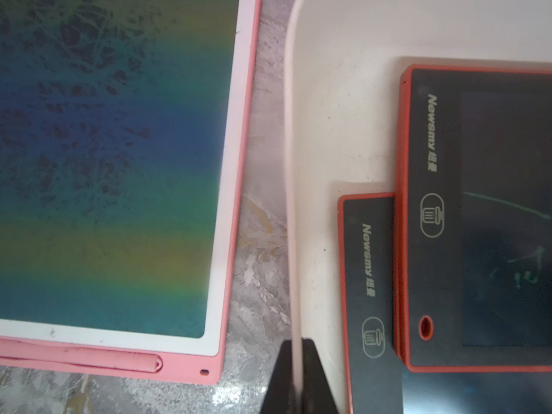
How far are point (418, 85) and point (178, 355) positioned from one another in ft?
0.619

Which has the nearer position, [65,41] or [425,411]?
[425,411]

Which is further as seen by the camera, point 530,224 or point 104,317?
point 104,317

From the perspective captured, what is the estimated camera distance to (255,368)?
0.488 ft

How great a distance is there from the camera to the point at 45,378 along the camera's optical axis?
0.157 metres

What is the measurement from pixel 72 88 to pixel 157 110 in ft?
0.155

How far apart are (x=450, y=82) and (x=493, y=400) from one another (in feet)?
0.529

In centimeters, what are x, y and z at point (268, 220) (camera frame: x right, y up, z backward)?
(-0.4, -0.7, -14.8)

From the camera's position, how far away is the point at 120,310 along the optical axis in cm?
14.9

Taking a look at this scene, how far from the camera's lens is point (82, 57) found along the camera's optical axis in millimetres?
150

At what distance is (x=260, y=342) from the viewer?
0.148 meters

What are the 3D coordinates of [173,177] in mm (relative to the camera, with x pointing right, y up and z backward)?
(-56, 15, -147)

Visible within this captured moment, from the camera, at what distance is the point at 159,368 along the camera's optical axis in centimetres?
14.8

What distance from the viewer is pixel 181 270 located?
0.480 ft

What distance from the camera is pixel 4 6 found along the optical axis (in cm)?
15.3

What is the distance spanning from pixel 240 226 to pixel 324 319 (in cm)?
6.9

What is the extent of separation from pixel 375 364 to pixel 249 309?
0.075 m

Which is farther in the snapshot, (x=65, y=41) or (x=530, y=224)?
(x=65, y=41)

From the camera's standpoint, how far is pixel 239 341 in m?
0.149

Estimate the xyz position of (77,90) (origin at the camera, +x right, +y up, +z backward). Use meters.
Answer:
(-0.108, 0.060, -0.150)

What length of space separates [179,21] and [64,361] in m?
0.188
